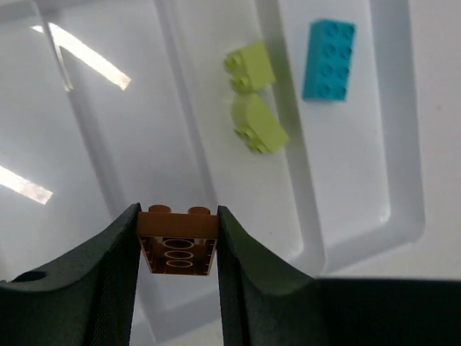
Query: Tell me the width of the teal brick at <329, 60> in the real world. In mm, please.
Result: My estimate is 36 mm.
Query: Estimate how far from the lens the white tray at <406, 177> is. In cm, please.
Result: Around 32.5 cm.
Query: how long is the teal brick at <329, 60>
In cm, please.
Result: It measures roughly 6.3 cm.
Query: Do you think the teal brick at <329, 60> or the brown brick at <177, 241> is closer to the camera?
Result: It's the brown brick.
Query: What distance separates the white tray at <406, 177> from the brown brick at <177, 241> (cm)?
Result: approx 28.2 cm
